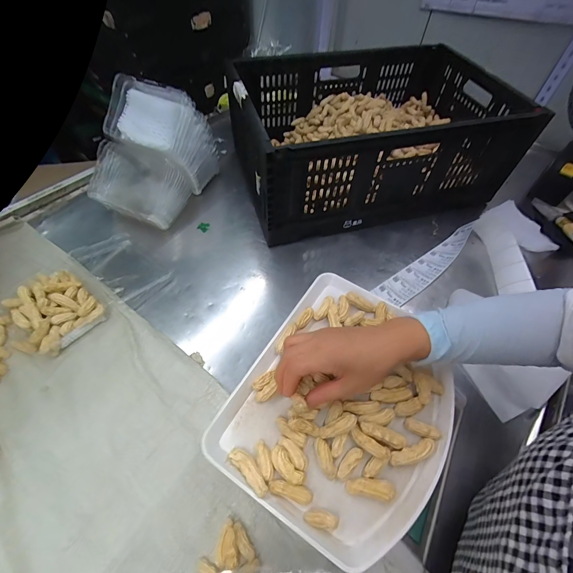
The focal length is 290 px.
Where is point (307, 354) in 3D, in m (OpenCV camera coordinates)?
(0.021, 0.067, 0.287)

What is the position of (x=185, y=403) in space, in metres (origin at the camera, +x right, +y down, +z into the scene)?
(-0.154, 0.178, 0.447)

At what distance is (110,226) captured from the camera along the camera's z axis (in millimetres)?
662

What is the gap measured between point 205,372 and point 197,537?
208 mm

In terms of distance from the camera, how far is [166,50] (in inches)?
33.64

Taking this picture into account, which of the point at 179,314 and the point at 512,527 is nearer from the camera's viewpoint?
the point at 512,527

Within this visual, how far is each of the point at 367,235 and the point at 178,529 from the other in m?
0.61

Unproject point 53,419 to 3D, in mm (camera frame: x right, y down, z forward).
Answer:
(-345, 197, 434)

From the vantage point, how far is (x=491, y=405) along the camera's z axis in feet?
1.57

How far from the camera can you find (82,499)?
15.06 inches

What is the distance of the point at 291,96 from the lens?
0.75m

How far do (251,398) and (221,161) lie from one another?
0.67 m

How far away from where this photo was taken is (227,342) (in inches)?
20.43

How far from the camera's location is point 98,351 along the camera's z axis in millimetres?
489

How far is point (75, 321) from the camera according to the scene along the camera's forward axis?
0.50 meters

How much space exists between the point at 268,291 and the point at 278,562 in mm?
397

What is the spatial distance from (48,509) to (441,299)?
0.71 m

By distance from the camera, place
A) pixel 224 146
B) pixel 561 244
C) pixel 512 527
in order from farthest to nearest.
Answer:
1. pixel 224 146
2. pixel 561 244
3. pixel 512 527

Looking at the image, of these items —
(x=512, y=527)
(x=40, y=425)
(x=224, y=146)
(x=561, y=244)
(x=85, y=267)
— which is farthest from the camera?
(x=224, y=146)

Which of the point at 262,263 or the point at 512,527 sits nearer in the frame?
the point at 512,527

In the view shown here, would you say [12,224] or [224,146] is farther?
[224,146]

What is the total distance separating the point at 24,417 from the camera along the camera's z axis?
0.43m

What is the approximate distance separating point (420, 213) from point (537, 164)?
472 millimetres
